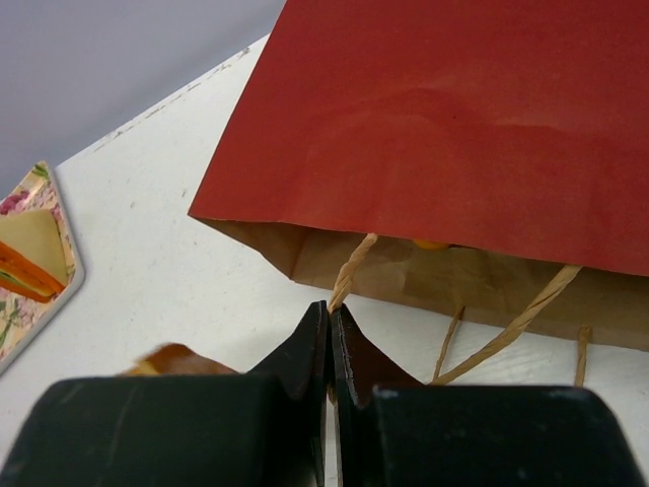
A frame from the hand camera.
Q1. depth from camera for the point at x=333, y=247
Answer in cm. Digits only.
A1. 32.2

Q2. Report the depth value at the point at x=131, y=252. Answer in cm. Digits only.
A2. 46.7

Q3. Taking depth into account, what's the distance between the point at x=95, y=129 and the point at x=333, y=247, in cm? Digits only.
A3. 50.8

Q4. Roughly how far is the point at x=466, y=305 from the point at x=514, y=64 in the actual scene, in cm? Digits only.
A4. 15.2

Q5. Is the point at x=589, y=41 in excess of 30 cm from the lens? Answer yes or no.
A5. no

